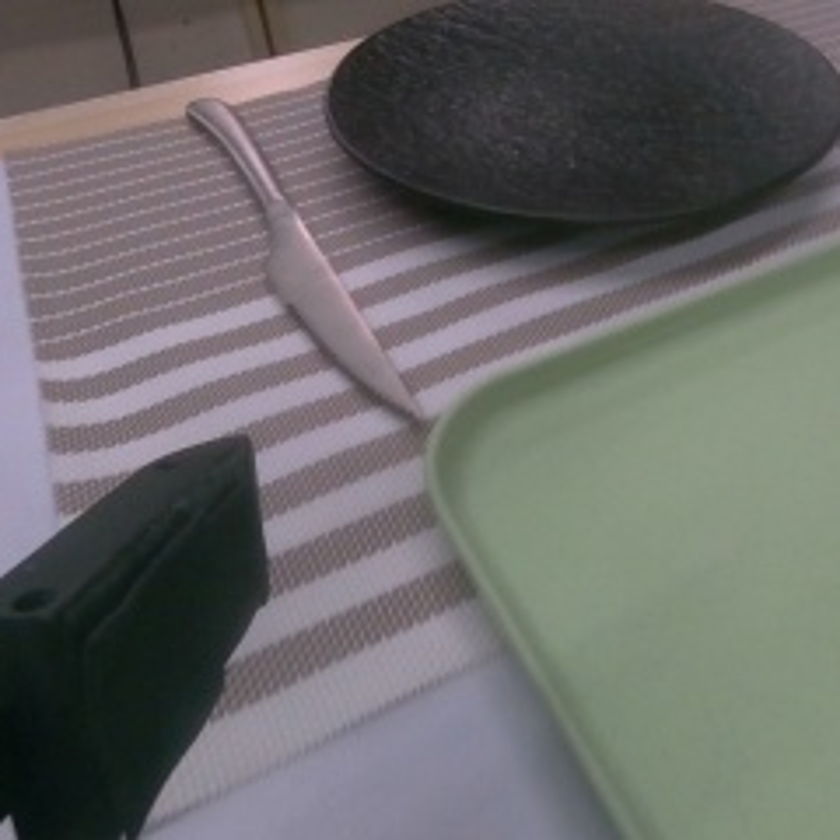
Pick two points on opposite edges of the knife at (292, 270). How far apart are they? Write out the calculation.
Actual size ≈ 2.0 cm
Opposite edges: (270, 285), (320, 253)
Apparent size = √((320 − 270)² + (285 − 253)²) = 59 px
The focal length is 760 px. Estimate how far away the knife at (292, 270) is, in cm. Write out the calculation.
Depth = focal length × actual size / apparent size = 760 × 2.0 / 59 = 25.8 cm
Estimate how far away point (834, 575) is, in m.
0.18
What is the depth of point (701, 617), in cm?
17.3
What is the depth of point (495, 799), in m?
0.15
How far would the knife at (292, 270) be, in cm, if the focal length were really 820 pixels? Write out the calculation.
Depth = focal length × actual size / apparent size = 820 × 2.0 / 59 = 27.8 cm
